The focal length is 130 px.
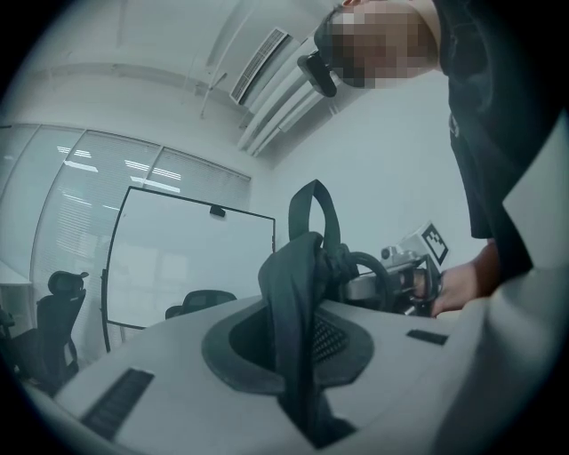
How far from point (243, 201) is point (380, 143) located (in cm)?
155.1

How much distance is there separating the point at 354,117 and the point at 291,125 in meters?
0.790

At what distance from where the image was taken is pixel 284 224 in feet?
4.975

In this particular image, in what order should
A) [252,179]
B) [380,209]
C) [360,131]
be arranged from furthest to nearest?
[252,179] → [360,131] → [380,209]

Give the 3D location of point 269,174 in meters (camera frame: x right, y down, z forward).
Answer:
(-0.236, -0.832, 1.988)

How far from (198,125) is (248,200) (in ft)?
4.228

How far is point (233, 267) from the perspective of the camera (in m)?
0.966

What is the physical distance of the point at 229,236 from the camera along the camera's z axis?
101.6 cm

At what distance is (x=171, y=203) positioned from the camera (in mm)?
809

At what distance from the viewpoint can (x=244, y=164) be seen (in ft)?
5.689

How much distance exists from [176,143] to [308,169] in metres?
1.585

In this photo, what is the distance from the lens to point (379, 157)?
0.811 meters

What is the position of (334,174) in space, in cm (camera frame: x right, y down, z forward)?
(44.3, -48.1, 111.3)

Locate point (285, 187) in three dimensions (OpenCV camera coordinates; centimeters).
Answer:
(0.9, -51.9, 164.4)

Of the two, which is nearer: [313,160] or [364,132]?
[364,132]

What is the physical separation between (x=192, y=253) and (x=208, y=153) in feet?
4.296

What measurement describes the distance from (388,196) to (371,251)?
376mm

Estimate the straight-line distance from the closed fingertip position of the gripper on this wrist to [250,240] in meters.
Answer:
1.047

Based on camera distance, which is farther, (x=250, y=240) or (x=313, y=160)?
(x=313, y=160)

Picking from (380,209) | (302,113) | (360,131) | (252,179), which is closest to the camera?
(380,209)

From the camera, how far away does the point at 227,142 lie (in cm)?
162.3

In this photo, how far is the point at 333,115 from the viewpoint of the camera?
4.002ft

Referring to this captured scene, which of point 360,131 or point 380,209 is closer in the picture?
point 380,209

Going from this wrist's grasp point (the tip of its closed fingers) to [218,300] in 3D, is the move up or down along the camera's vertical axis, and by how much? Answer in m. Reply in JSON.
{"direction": "down", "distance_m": 0.402}

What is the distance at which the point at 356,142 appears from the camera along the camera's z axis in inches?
38.67

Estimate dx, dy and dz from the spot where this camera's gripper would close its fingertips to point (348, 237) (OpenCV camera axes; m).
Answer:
(0.449, 0.016, 0.810)

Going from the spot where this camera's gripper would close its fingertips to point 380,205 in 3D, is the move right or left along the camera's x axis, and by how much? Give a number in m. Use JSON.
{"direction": "right", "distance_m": 0.627}
